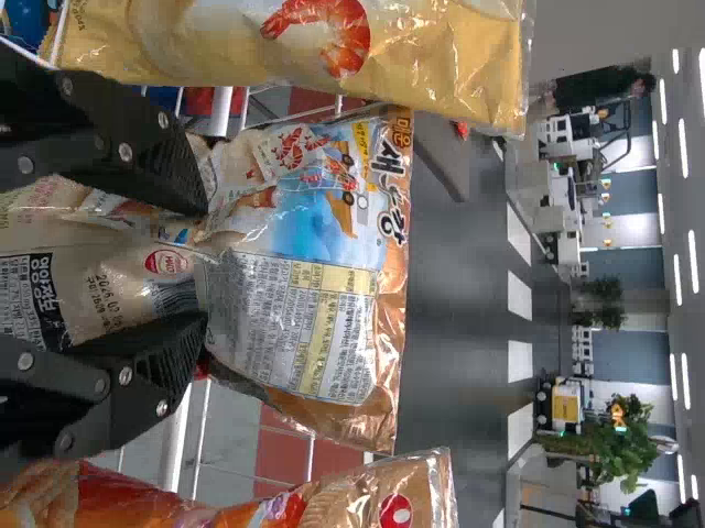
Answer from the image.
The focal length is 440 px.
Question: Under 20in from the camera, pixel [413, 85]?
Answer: Yes

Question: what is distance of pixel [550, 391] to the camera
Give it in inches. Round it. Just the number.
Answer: 249

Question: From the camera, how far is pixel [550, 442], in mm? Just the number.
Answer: 6140

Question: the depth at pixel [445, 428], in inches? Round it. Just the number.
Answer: 131

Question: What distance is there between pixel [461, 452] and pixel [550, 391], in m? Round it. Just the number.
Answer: 3.40

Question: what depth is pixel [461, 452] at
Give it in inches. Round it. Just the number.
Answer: 141

